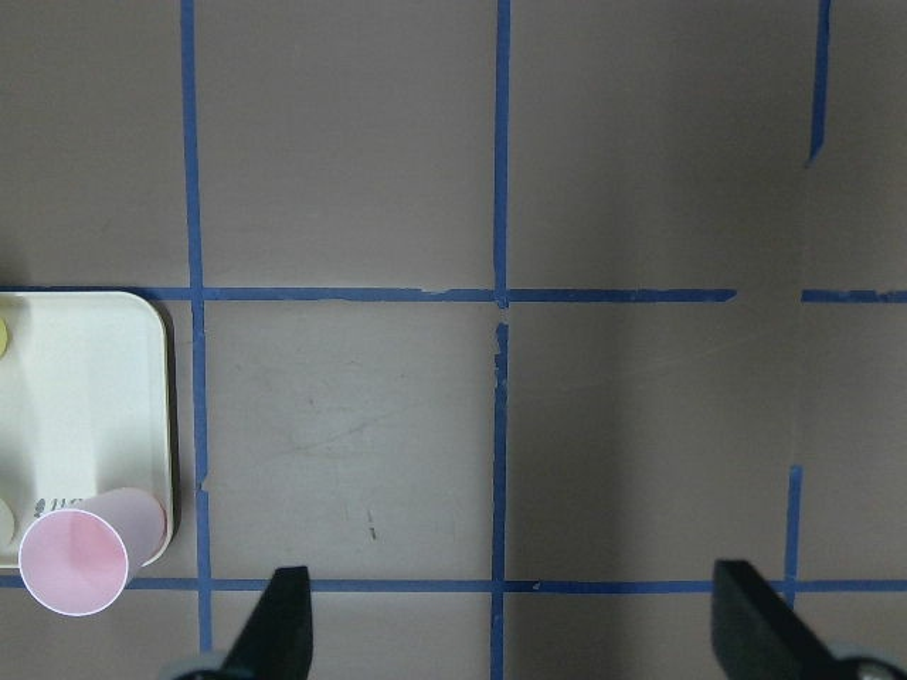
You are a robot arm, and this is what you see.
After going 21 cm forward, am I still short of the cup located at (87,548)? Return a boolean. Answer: true
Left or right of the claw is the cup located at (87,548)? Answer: left
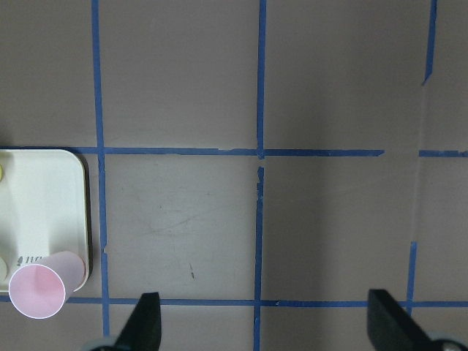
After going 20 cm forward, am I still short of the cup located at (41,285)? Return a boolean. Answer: true
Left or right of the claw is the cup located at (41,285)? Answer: left
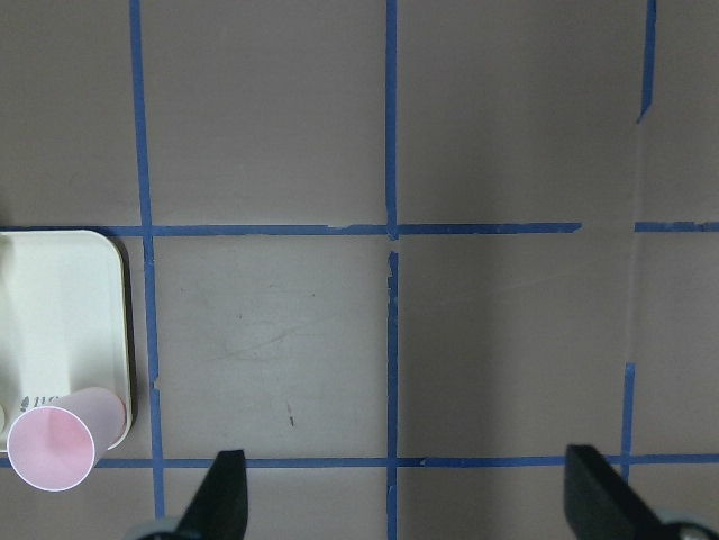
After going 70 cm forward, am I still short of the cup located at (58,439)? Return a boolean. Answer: false
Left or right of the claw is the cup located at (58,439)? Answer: left
